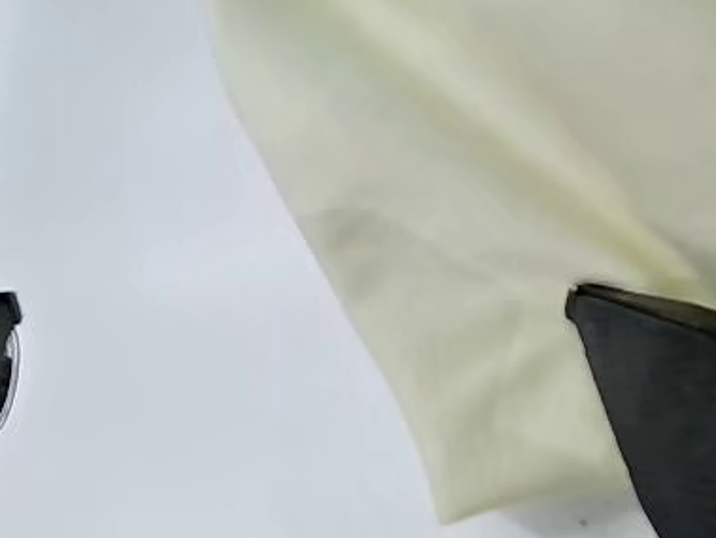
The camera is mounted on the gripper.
Query: what depth is pixel column 399, row 219 at
(in m) Tell me briefly.
Result: Close to 0.115 meters.
Query: Roughly how far is pixel column 182, row 446 from pixel column 424, row 231 in the actual scene (m)? Answer in a sentence.
Result: The distance is about 0.124 meters.
Query: need distance pixel column 645, row 372 to pixel column 214, row 508
(in m) Tell me briefly.
Result: Roughly 0.137 meters.
Query: Does pixel column 182, row 446 sit beyond the 0.4 meters mark from the camera?
Result: no
